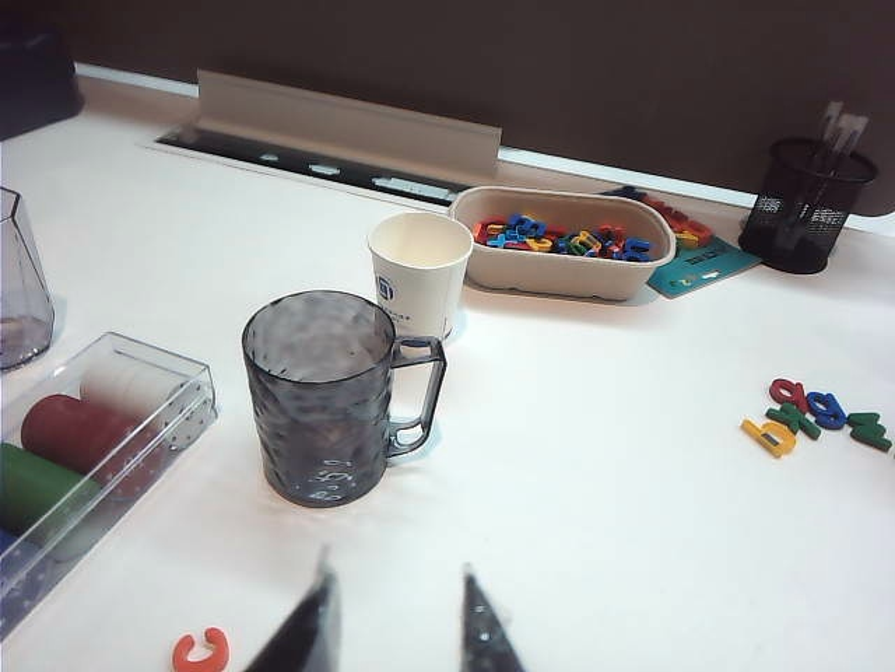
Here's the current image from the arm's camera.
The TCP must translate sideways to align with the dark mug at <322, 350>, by eight centimetres to the left.
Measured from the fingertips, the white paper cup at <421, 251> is thirty-nine centimetres away.
